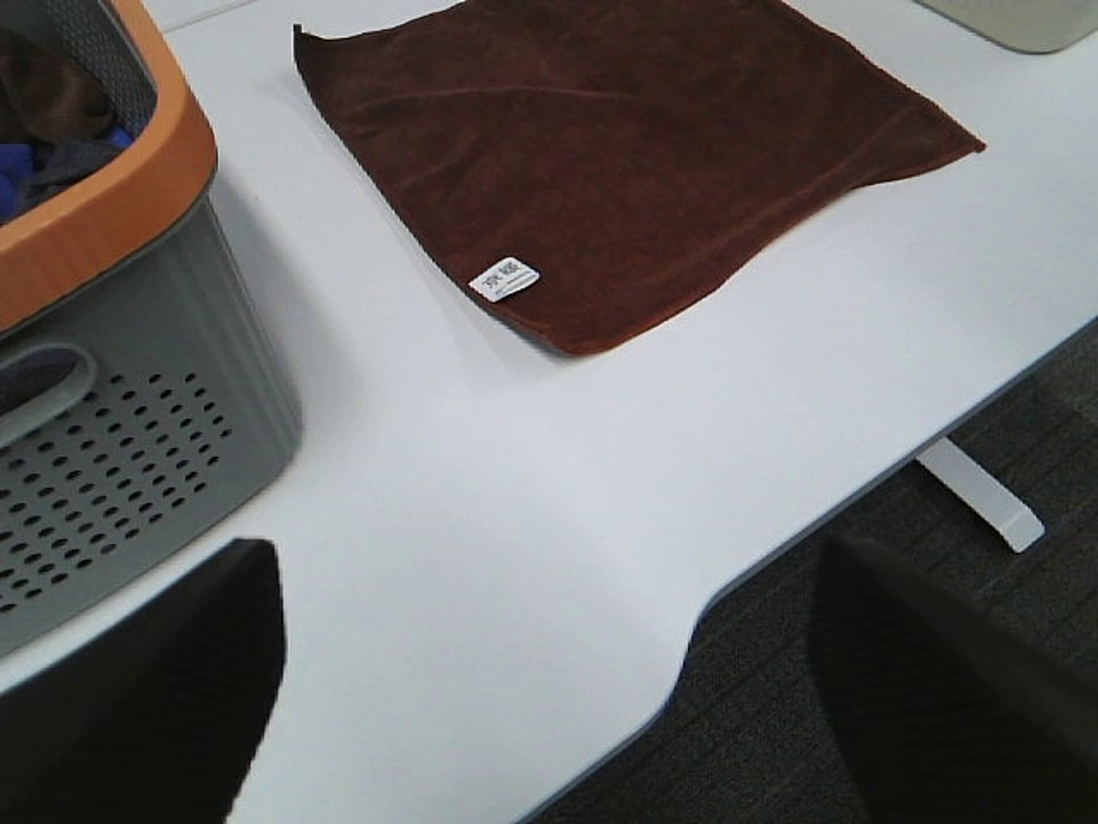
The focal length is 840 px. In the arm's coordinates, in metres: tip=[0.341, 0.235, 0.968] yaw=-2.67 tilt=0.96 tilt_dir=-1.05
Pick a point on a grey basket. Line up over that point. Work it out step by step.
Grey basket: at (174, 419)
Spot straight below the gripper: (568, 822)
Offset right in the picture ≈ -0.149 m
Offset up in the picture ≈ 0.129 m
Picture right, in the arm's axes = (cos(yaw), sin(yaw)) = (cos(-2.67), sin(-2.67)) = (-0.891, -0.454)
Picture up, in the arm's axes = (-sin(yaw), cos(yaw)) = (0.454, -0.891)
Move = offset right · picture right + offset up · picture up = -0.149 · (-0.891, -0.454) + 0.129 · (0.454, -0.891) = (0.191, -0.047) m
Target = tip + move = (0.341, 0.235) + (0.191, -0.047) = (0.532, 0.188) m
Length of the move = √(0.191² + (-0.047)²) = 0.197 m
Lined up before moving (within 0.02 m)? 0.197 ≥ 0.02, so no
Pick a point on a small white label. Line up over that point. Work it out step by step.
Small white label: at (508, 275)
Spot straight below the gripper: (568, 822)
Offset right in the picture ≈ -0.030 m
Offset up in the picture ≈ 0.271 m
Picture right, in the arm's axes = (cos(yaw), sin(yaw)) = (cos(-2.67), sin(-2.67)) = (-0.891, -0.454)
Picture up, in the arm's axes = (-sin(yaw), cos(yaw)) = (0.454, -0.891)
Move = offset right · picture right + offset up · picture up = -0.030 · (-0.891, -0.454) + 0.271 · (0.454, -0.891) = (0.150, -0.228) m
Target = tip + move = (0.341, 0.235) + (0.150, -0.228) = (0.491, 0.007) m
Length of the move = √(0.150² + (-0.228)²) = 0.273 m
Lined up before moving (within 0.02 m)? 0.273 ≥ 0.02, so no
